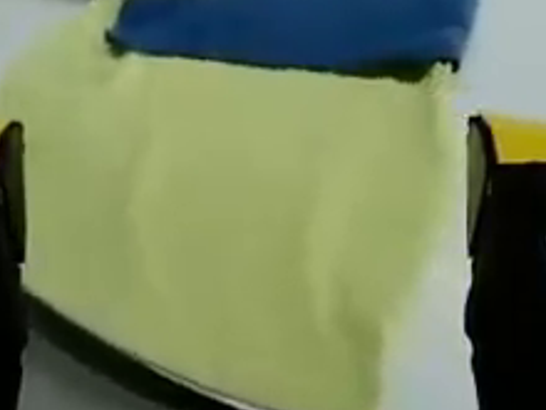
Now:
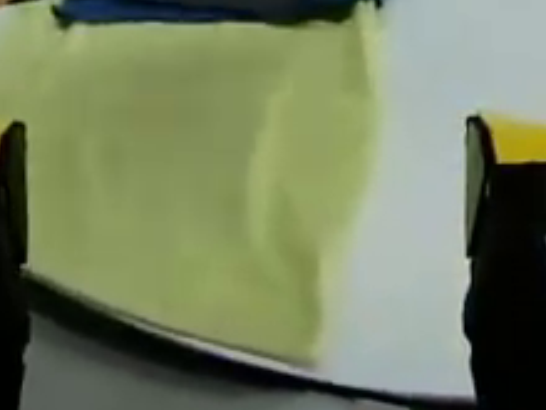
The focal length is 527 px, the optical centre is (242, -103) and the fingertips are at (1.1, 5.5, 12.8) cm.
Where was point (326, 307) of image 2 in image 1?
[387, 378]
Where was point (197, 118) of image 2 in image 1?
[255, 169]
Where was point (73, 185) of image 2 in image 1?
[119, 231]
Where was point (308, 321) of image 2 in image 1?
[368, 392]
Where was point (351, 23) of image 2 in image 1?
[424, 85]
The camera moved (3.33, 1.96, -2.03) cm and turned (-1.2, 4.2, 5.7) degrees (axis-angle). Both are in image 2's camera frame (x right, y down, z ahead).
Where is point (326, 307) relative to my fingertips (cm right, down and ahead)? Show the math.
In image 1: (387, 378)
Lens distortion: too large to triangulate
Estimated depth ≈ 18.4 cm
Right of the camera ≈ 3.8 cm
Down from the camera ≈ 18.6 cm
From the fingertips = (right, down, depth) - fingertips = (3.8, 18.6, 18.4) - (1.1, 5.5, 12.8) = (2.7, 13.1, 5.6) cm
Between the fingers? no
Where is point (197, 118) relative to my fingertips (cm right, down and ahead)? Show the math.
In image 1: (255, 169)
Lens distortion: too large to triangulate
Estimated depth ≈ 31.8 cm
Right of the camera ≈ -2.9 cm
Down from the camera ≈ 14.2 cm
From the fingertips = (right, down, depth) - fingertips = (-2.9, 14.2, 31.8) - (1.1, 5.5, 12.8) = (-4.0, 8.7, 19.0) cm
Between the fingers? no
